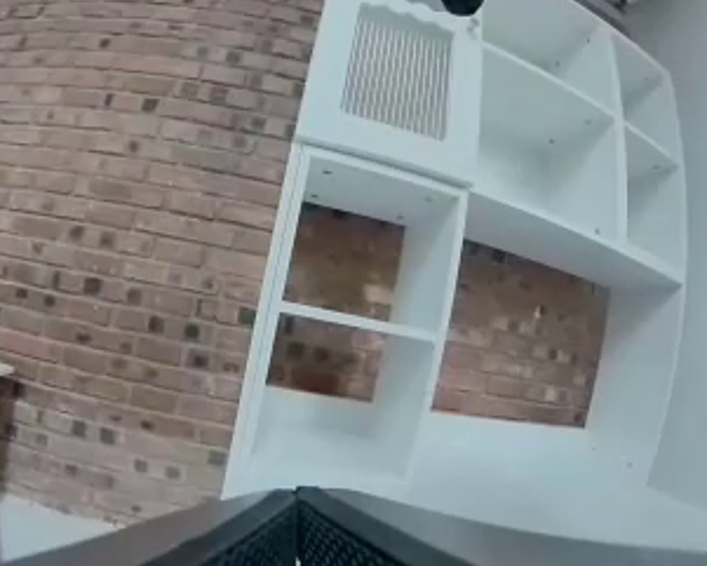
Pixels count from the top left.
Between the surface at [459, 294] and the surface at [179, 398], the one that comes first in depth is the surface at [179, 398].
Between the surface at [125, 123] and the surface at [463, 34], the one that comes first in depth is the surface at [463, 34].
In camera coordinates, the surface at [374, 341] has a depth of 0.863 m.
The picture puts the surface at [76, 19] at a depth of 0.676 m.
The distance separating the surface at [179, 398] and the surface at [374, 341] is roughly 0.484 m.
